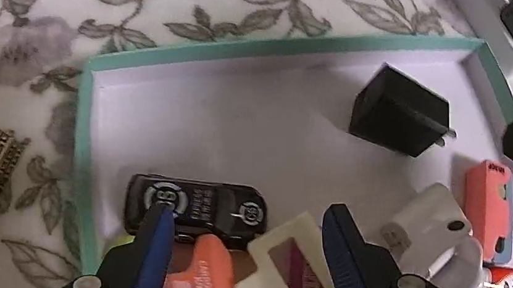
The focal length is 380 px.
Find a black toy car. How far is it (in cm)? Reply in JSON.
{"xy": [195, 205], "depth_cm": 16.8}
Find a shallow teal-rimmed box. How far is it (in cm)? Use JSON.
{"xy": [81, 137], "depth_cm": 17.4}
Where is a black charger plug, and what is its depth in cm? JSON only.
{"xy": [402, 119], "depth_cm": 19.9}
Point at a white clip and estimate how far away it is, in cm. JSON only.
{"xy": [433, 236], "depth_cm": 16.9}
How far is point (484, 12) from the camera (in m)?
0.281
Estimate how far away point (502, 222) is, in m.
0.195
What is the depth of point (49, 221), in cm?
18.0
